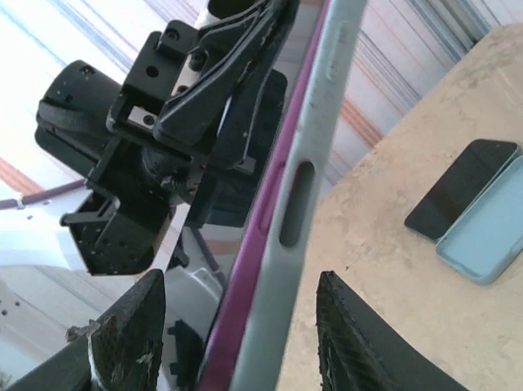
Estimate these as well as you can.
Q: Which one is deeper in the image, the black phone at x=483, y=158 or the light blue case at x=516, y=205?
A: the black phone
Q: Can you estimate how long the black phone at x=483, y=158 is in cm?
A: approximately 14.8 centimetres
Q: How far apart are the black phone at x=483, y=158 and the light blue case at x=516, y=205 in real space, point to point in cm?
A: approximately 8.9 centimetres
